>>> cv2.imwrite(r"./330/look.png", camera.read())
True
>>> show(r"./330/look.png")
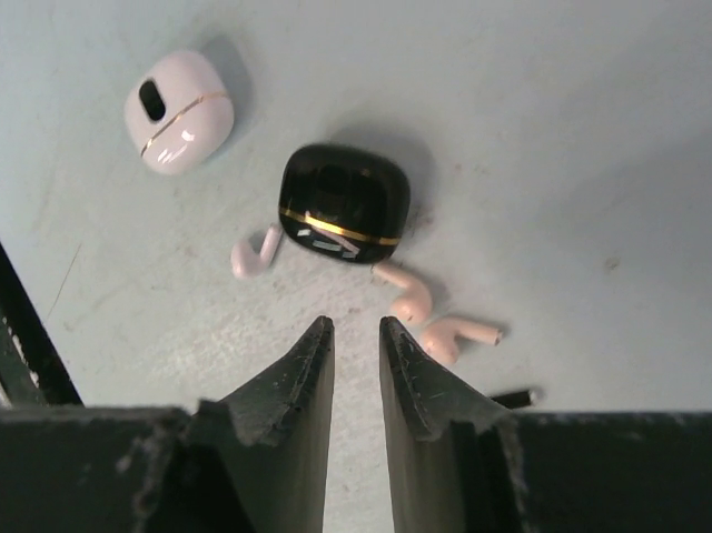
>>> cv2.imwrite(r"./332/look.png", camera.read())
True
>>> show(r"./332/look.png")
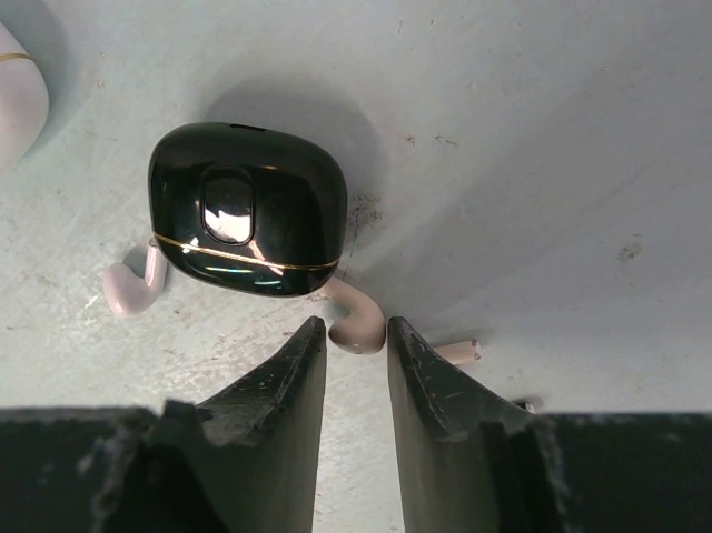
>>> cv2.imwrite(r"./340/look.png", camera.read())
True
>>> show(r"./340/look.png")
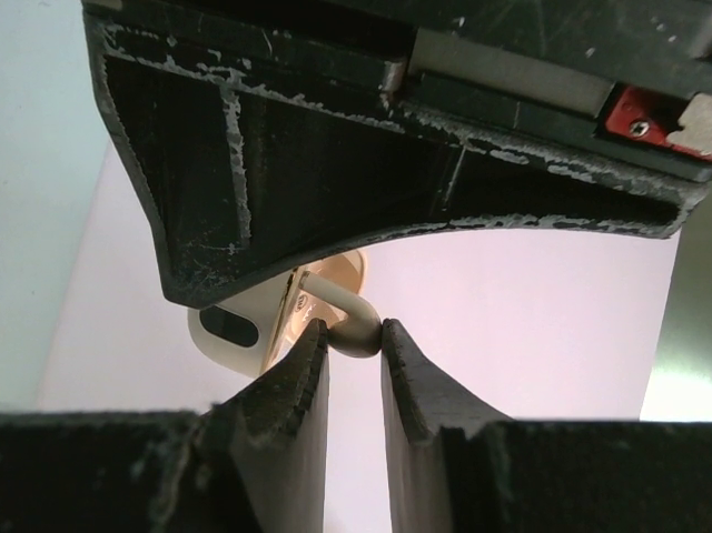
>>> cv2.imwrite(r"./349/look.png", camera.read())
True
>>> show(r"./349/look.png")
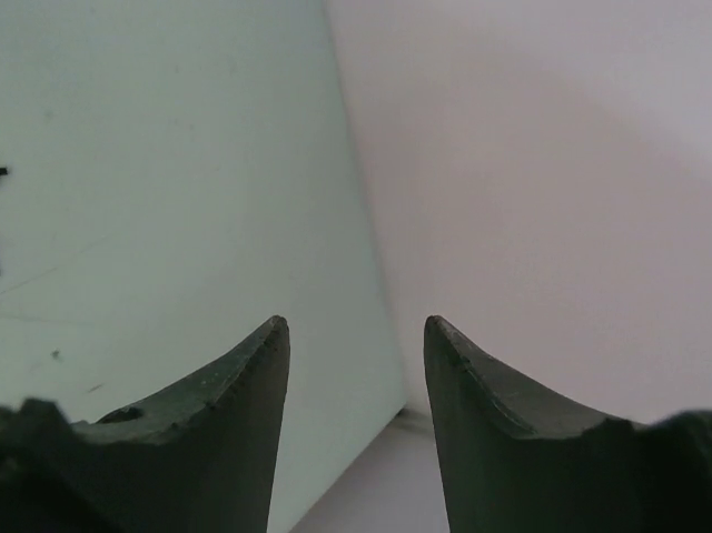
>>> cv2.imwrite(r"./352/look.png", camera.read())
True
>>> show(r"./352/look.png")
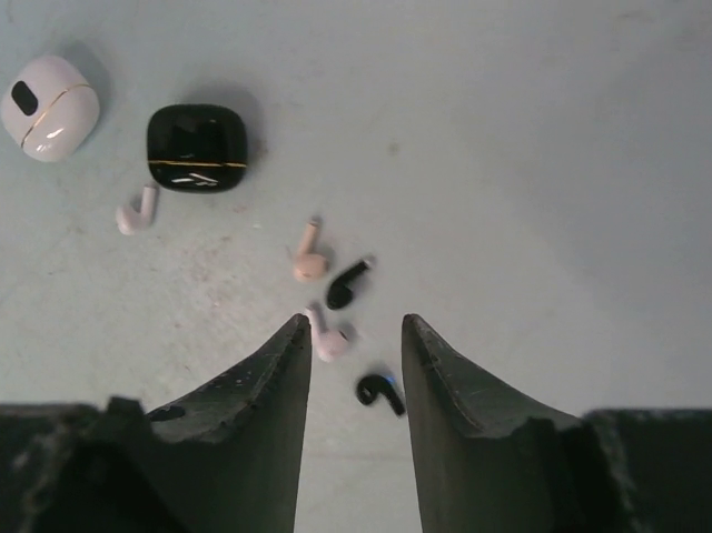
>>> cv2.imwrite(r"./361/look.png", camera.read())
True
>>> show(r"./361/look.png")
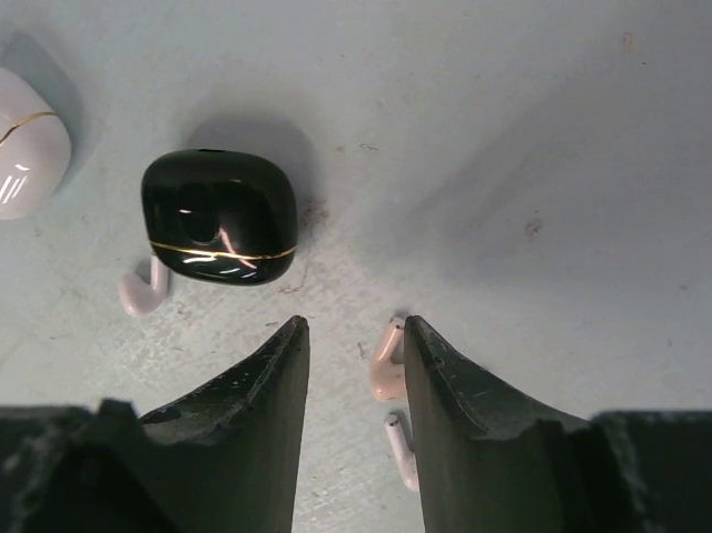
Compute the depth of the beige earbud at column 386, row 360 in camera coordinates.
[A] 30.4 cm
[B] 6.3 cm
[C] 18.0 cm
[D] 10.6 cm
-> [C] 18.0 cm
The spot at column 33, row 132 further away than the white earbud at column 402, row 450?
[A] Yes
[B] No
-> [B] No
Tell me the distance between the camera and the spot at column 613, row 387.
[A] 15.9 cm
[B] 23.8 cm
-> [A] 15.9 cm
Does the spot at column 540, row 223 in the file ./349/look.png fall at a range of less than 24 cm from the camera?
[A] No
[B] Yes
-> [A] No
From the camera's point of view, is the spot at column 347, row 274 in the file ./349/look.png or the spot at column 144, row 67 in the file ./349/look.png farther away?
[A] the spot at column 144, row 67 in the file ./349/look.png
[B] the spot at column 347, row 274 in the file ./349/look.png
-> [B] the spot at column 347, row 274 in the file ./349/look.png
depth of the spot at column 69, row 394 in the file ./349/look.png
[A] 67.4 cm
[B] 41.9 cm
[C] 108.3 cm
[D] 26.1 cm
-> [B] 41.9 cm
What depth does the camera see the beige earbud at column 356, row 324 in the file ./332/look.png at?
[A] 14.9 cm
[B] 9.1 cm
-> [A] 14.9 cm
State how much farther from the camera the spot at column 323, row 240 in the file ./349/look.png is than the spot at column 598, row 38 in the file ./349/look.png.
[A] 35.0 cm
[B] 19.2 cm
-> [B] 19.2 cm
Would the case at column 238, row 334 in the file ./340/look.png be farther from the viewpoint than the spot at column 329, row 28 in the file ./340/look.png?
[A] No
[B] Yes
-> [B] Yes
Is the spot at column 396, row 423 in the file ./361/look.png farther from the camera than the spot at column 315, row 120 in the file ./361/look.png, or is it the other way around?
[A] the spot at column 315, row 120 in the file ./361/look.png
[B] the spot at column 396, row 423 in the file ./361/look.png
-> [B] the spot at column 396, row 423 in the file ./361/look.png
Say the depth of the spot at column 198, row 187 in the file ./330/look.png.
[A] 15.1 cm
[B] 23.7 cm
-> [B] 23.7 cm
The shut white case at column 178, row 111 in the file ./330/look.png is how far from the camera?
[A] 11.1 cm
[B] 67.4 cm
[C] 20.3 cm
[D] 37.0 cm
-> [C] 20.3 cm
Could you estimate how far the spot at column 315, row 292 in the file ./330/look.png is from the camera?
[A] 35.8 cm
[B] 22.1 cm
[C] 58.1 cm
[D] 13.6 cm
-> [B] 22.1 cm
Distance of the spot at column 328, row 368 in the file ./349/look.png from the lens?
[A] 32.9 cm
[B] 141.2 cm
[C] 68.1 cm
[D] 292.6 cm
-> [C] 68.1 cm
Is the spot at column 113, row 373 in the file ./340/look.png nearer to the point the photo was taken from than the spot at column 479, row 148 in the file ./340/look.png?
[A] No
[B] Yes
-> [A] No
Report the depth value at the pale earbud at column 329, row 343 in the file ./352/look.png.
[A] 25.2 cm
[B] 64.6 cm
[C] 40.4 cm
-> [A] 25.2 cm
